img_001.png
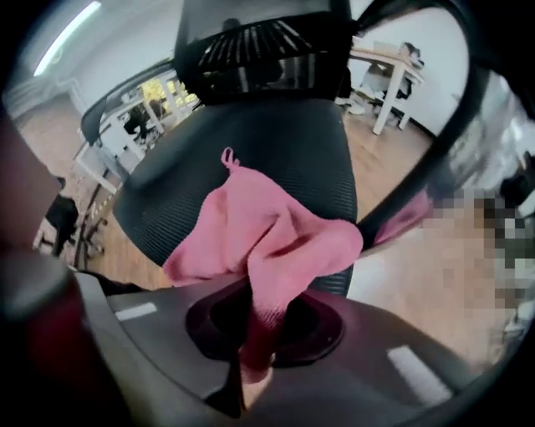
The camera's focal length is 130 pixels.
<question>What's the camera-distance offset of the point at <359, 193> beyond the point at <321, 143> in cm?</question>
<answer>42.0 cm.</answer>
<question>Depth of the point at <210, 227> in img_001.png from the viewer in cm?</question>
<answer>10.9 cm.</answer>
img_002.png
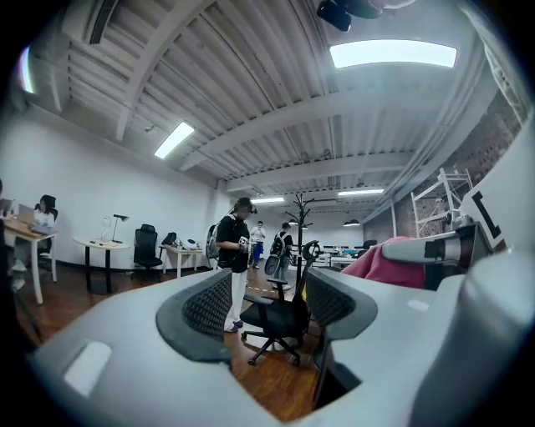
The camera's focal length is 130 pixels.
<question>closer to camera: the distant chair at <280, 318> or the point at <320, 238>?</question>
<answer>The distant chair at <280, 318>.</answer>
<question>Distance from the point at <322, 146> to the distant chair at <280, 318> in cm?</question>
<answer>277.3 cm.</answer>
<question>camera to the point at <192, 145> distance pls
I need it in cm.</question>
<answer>231.9 cm.</answer>
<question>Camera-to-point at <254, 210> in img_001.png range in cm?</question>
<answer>10.9 cm.</answer>
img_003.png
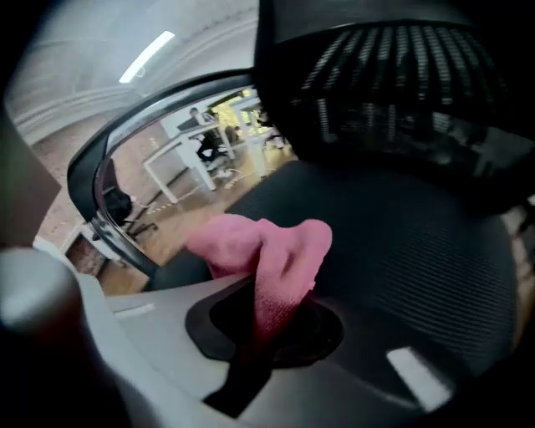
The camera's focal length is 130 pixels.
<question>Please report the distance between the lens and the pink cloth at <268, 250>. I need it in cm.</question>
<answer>9.2 cm.</answer>
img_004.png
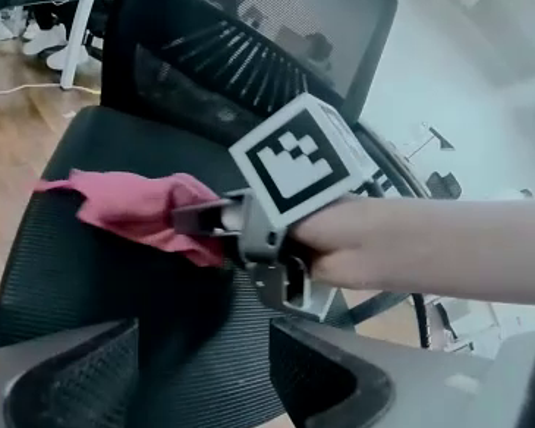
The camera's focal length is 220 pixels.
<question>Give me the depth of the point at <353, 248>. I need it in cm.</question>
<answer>14.5 cm.</answer>
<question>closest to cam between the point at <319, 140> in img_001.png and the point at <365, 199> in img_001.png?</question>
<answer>The point at <319, 140> in img_001.png.</answer>
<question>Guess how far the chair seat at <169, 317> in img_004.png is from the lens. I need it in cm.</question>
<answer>17.5 cm.</answer>
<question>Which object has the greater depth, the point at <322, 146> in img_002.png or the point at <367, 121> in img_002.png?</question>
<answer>The point at <322, 146> in img_002.png.</answer>
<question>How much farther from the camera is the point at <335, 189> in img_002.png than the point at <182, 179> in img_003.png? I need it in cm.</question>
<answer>143.4 cm.</answer>
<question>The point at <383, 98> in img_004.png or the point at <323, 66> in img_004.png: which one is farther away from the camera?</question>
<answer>The point at <383, 98> in img_004.png.</answer>
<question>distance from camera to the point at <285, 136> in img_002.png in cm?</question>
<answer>211.9 cm.</answer>
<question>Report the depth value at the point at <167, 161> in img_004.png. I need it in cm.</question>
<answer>30.0 cm.</answer>
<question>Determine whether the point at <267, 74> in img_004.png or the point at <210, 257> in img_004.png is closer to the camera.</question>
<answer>The point at <210, 257> in img_004.png.</answer>
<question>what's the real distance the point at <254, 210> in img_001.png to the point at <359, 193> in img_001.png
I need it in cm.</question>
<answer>68.0 cm.</answer>
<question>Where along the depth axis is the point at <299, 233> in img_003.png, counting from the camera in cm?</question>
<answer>9.9 cm.</answer>
